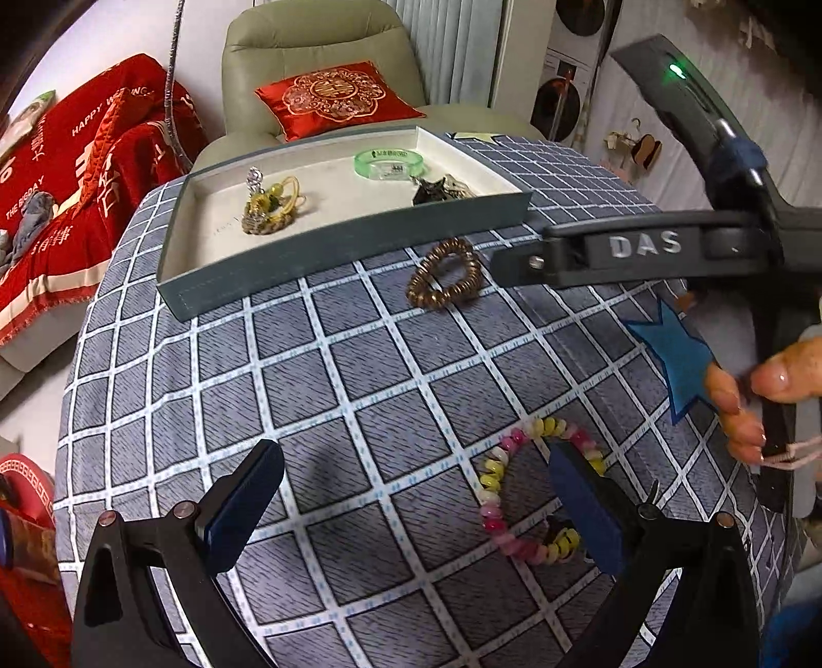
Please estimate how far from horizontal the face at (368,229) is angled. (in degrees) 86
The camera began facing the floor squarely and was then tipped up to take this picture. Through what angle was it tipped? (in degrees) 39
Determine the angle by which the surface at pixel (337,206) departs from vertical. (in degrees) 89
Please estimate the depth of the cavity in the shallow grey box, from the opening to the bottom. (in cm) 3
